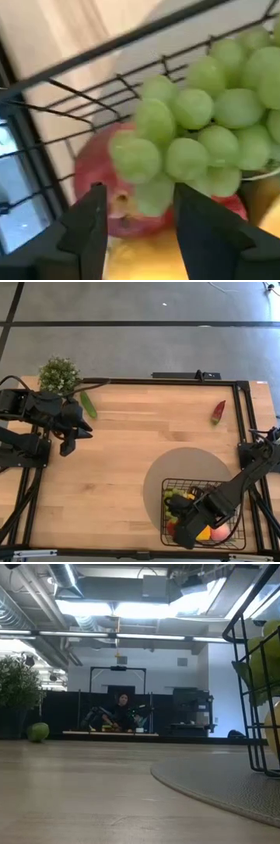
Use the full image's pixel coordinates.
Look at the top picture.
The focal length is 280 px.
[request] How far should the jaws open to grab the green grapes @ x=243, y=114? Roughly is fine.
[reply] approximately 2 centimetres
